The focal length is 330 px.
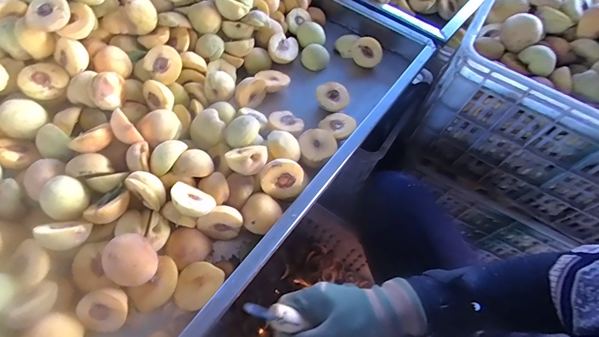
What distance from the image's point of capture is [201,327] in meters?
0.377

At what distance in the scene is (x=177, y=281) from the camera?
1.408ft

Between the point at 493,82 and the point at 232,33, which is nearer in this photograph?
the point at 493,82

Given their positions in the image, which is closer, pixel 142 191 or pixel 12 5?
pixel 142 191

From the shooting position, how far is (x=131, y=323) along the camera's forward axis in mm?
411

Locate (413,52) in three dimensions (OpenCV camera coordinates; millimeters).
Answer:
(248, -254, 723)

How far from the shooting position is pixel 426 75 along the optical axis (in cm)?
90.6

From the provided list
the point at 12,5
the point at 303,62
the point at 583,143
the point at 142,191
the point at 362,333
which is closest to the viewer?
the point at 362,333

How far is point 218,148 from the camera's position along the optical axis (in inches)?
20.23

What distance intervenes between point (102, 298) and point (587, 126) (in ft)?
2.339

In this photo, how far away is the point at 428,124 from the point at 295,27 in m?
0.358

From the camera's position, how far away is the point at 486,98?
58.1cm

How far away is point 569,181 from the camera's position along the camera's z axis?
1.997 feet

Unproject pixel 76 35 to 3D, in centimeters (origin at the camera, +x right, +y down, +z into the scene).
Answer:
(-35.3, -21.1, 49.0)

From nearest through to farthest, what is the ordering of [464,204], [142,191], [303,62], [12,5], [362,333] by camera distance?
1. [362,333]
2. [142,191]
3. [12,5]
4. [303,62]
5. [464,204]

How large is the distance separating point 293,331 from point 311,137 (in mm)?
310

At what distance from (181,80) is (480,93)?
1.737ft

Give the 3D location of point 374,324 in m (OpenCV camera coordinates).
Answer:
(0.071, 0.149, 0.325)

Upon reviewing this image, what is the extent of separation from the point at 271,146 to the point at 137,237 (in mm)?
227

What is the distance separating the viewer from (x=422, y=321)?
0.330 m

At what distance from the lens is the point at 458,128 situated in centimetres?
66.4

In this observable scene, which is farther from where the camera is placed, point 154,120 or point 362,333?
point 154,120

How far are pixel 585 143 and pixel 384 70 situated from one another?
39.8cm
